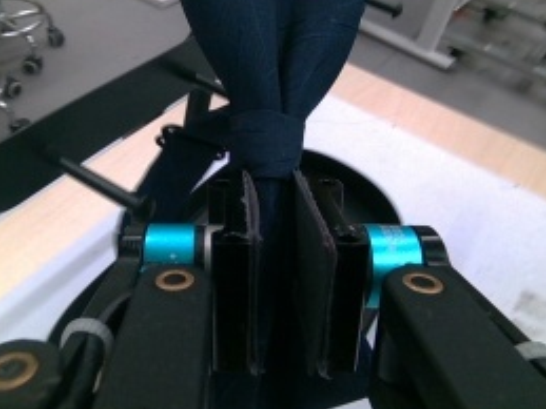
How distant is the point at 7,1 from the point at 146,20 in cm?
51.3

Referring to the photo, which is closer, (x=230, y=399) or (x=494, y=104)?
(x=230, y=399)

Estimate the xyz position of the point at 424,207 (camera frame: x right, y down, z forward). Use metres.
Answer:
(0.131, 0.002, 0.417)

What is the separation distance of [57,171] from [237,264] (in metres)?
0.092

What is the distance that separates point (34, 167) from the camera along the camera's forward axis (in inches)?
5.19

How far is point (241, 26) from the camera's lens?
8.7 centimetres

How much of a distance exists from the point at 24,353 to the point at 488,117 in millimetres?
1869

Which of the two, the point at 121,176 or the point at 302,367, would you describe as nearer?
the point at 302,367

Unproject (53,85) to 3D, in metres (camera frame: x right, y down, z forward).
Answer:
(-0.717, -0.389, 1.416)

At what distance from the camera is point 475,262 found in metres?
0.385

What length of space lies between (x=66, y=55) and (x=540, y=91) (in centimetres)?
181.4

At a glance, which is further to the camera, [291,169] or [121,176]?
[121,176]

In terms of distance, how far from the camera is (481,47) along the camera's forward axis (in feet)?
6.324

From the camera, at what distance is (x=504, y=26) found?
7.380 ft

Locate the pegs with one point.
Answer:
[95,178]

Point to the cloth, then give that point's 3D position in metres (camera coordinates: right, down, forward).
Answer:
[275,39], at (0.000, -0.033, 0.090)

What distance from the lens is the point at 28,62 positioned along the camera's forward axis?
55.42 inches

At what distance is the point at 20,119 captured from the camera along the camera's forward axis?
4.132 ft

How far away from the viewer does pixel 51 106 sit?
4.411ft
